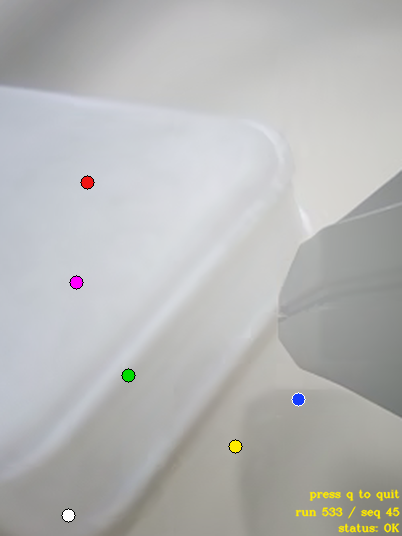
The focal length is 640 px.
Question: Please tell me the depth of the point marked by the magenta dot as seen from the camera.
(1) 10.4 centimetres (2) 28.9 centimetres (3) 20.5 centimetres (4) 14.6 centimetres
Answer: (1) 10.4 centimetres

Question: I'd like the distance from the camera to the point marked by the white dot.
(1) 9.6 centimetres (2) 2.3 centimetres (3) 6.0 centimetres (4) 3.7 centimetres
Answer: (1) 9.6 centimetres

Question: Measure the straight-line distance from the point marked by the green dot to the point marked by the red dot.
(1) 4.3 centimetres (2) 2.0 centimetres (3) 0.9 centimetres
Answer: (1) 4.3 centimetres

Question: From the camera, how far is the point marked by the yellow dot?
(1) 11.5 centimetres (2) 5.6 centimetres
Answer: (1) 11.5 centimetres

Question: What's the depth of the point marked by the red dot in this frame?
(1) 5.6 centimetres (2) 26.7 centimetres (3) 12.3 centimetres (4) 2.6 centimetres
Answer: (3) 12.3 centimetres

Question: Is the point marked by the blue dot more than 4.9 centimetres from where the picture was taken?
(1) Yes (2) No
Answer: (1) Yes

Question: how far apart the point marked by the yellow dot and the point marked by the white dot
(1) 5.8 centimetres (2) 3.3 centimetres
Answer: (2) 3.3 centimetres

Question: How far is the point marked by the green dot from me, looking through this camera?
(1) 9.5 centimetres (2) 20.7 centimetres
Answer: (1) 9.5 centimetres

